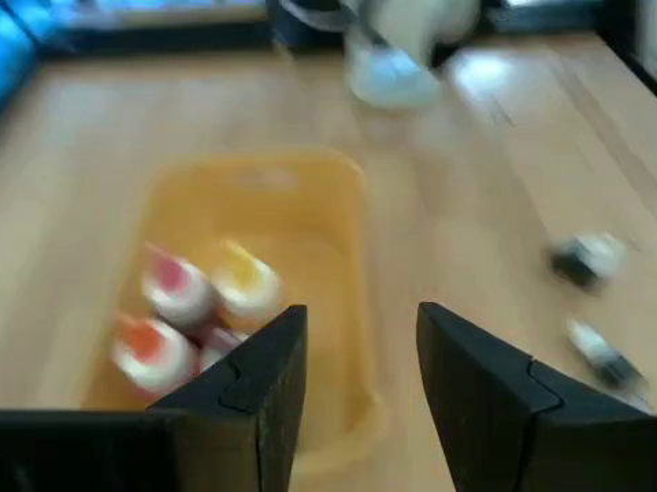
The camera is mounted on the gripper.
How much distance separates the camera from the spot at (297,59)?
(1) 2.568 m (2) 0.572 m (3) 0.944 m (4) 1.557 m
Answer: 2
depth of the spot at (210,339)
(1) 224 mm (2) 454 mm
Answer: 1
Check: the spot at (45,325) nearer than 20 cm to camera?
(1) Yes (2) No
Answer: 2
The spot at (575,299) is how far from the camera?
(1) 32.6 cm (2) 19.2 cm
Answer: 1
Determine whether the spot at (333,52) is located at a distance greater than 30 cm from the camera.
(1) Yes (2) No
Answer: 1
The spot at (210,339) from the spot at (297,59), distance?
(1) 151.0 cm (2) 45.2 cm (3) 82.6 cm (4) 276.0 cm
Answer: 2
